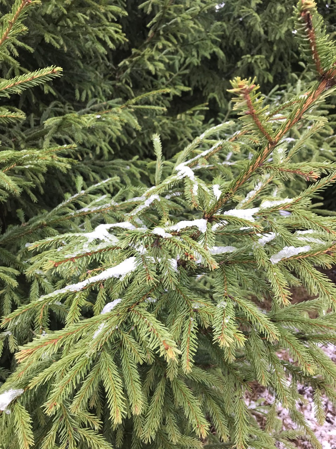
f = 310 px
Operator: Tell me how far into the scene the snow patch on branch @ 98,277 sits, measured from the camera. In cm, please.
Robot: 53
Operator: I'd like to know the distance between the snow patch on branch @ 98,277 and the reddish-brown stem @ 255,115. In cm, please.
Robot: 35
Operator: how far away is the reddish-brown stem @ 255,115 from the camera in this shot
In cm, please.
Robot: 39
